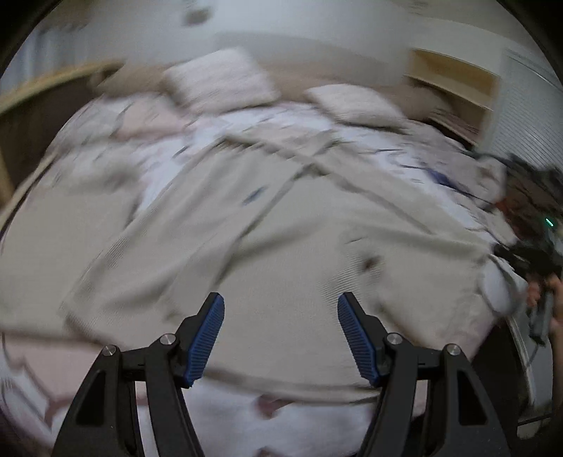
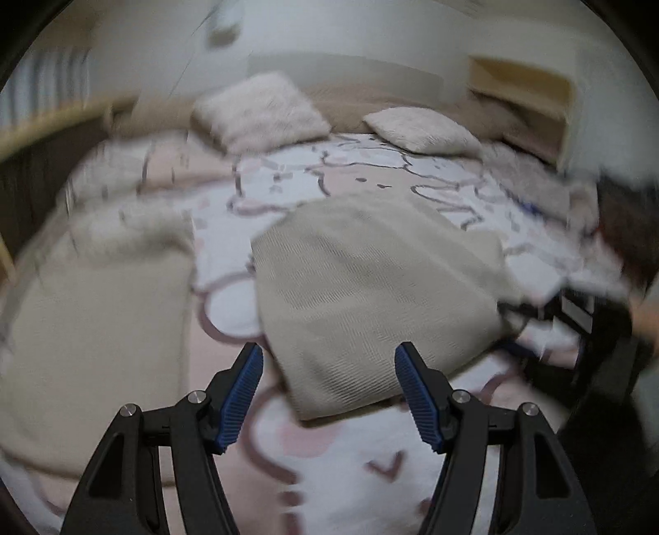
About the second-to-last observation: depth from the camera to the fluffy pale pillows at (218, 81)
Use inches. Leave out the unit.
24.7

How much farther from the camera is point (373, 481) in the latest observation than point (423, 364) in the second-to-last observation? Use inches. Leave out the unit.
2.5

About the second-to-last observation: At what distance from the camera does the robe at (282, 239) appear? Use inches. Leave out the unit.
9.8

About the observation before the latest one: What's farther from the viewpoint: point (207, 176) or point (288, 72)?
point (288, 72)

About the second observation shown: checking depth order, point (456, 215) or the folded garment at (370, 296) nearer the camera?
folded garment at (370, 296)

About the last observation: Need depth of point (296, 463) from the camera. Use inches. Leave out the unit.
5.2

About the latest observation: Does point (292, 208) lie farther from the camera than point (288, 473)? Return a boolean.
True

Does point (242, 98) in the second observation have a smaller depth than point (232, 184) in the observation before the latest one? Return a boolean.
False

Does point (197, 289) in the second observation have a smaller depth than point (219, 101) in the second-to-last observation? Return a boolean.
True

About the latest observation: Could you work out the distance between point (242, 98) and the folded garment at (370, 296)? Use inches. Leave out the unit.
31.2

